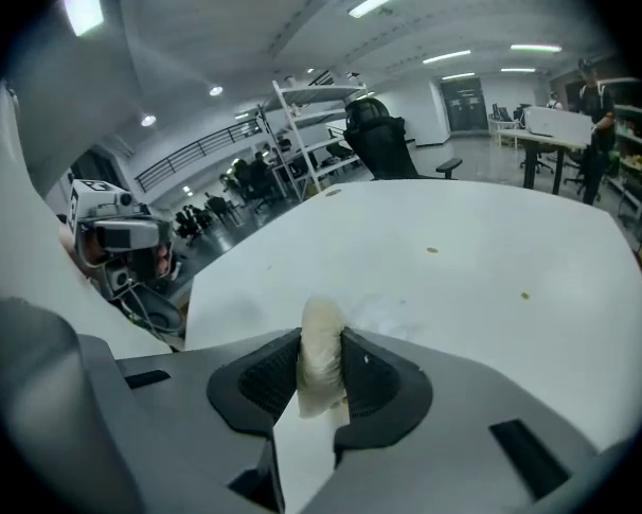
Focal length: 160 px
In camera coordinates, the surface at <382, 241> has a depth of 9 in.
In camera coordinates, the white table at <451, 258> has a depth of 6 in.
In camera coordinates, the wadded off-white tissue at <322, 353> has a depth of 3 in.
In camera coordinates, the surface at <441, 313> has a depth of 5 in.
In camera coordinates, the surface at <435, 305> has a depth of 5 in.
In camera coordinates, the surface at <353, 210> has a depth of 14 in.
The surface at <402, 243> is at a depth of 8 in.
